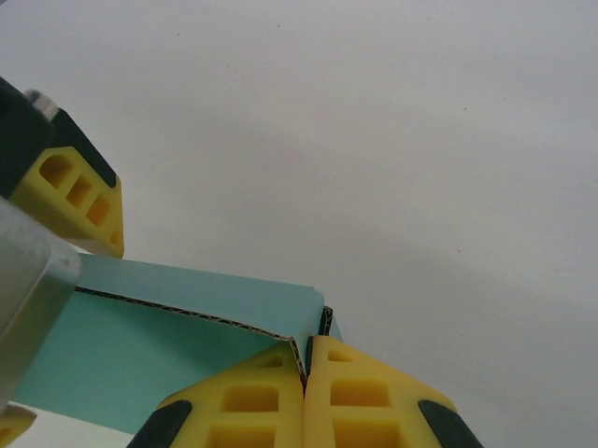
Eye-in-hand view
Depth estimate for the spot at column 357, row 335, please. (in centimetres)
19.9 cm

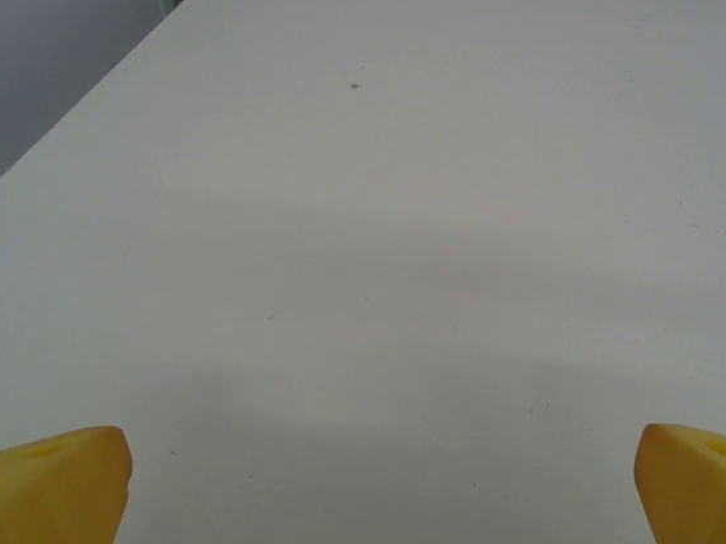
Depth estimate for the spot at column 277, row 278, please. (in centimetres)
19.6 cm

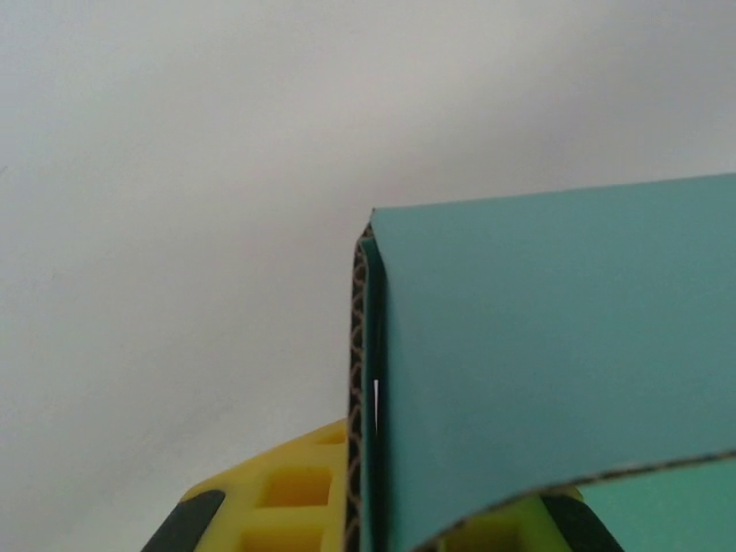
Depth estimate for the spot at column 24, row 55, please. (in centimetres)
24.9 cm

